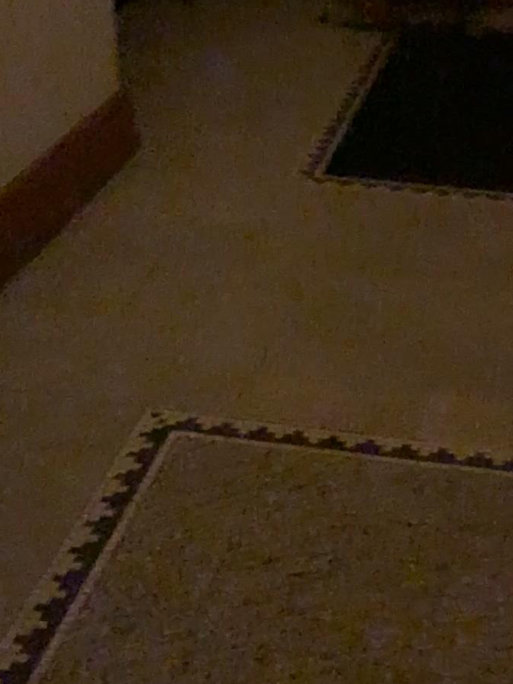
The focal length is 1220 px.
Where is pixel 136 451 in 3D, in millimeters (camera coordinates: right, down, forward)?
(-248, 228, 2550)

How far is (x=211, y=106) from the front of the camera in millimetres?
4547

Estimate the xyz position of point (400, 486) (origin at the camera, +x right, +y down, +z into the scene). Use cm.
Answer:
(29, 29, 244)

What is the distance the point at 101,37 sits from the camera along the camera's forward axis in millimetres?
3892

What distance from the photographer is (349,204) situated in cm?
374

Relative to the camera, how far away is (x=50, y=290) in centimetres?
320

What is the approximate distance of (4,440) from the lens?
8.49 ft

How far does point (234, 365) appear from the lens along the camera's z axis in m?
2.88

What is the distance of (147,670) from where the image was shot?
1995 mm

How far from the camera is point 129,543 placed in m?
2.29

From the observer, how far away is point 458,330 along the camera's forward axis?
3033 mm

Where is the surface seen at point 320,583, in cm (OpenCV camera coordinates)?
(11, 44, 218)
